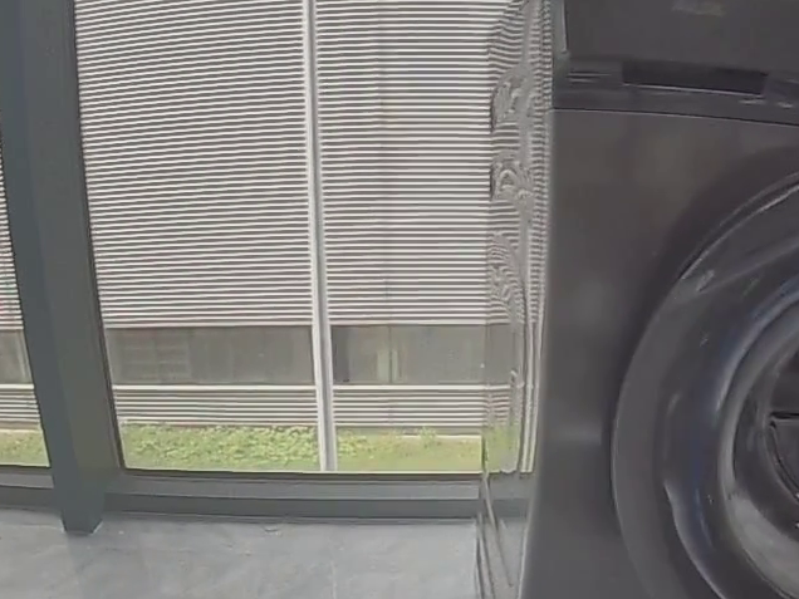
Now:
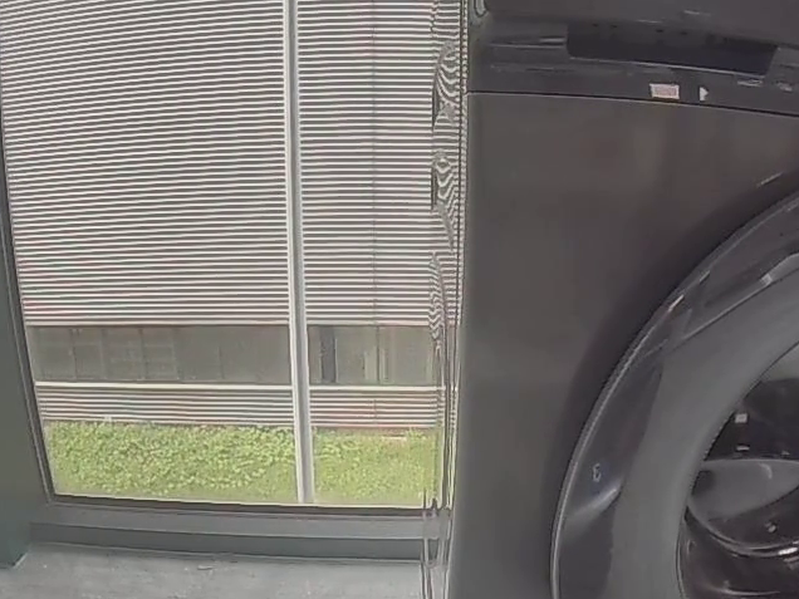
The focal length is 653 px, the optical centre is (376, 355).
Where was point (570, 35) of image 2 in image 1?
[623, 69]
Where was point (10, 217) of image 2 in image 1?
[89, 212]
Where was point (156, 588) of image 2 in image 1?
[227, 548]
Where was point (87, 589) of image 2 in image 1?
[162, 551]
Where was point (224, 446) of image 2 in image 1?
[286, 419]
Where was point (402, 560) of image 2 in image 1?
[457, 518]
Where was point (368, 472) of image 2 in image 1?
[418, 441]
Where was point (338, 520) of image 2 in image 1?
[390, 486]
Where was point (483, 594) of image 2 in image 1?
[557, 495]
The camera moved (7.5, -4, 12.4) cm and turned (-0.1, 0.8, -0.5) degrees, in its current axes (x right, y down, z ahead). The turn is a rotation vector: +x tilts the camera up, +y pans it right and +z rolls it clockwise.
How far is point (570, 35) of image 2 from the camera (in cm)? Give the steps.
Same point in image 1: (623, 69)
Lens distortion: too large to triangulate
Estimated depth ≈ 30.9 cm
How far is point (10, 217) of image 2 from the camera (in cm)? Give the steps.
Same point in image 1: (89, 212)
Lens distortion: too large to triangulate
Estimated depth ≈ 101.4 cm
